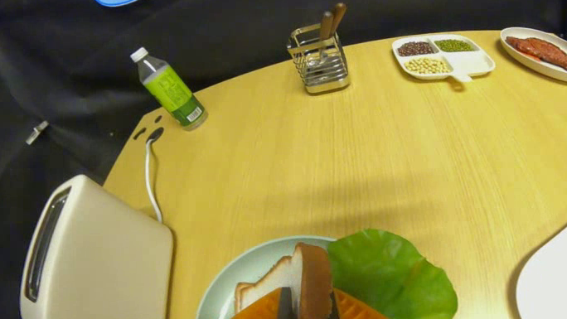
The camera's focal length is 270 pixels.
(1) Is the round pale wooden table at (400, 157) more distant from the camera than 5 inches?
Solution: yes
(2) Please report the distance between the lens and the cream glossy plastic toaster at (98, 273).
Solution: 7.4 inches
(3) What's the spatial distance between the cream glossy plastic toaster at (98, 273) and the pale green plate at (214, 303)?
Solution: 4.6 inches
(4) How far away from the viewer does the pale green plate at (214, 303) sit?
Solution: 8.2 inches
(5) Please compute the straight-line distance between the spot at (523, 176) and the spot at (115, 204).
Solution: 16.8 inches
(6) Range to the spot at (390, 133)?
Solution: 12.4 inches
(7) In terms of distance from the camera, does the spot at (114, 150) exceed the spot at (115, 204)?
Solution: yes
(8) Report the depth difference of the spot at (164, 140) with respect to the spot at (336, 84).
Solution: 6.0 inches
